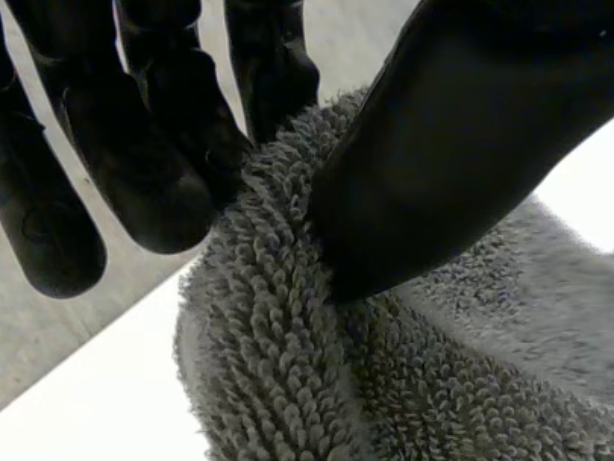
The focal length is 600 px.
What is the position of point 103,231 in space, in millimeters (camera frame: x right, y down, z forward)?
(-232, 1, 664)

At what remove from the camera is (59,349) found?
0.627 meters

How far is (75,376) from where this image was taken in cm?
58.5

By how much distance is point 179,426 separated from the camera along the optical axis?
452 mm

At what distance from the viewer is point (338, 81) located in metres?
0.914

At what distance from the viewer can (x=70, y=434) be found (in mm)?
495

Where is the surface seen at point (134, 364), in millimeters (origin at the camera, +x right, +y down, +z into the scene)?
(-169, 131, 561)

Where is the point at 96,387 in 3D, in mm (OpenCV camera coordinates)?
(-205, 152, 550)

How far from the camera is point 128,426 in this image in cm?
47.5

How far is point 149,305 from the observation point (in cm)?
67.0

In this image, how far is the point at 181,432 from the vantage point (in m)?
0.445

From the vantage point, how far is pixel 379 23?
971 millimetres
